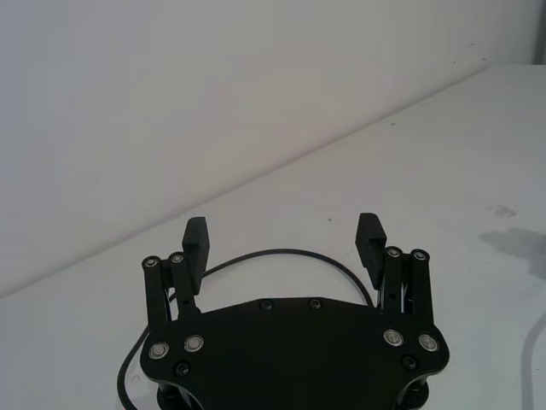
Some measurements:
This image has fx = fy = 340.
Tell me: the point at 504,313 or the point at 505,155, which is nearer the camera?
The point at 504,313
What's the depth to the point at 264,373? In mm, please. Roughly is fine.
95mm
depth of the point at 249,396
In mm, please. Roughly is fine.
91mm
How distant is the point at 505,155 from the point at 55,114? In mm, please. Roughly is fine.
585mm
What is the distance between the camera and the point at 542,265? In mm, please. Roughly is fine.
304mm
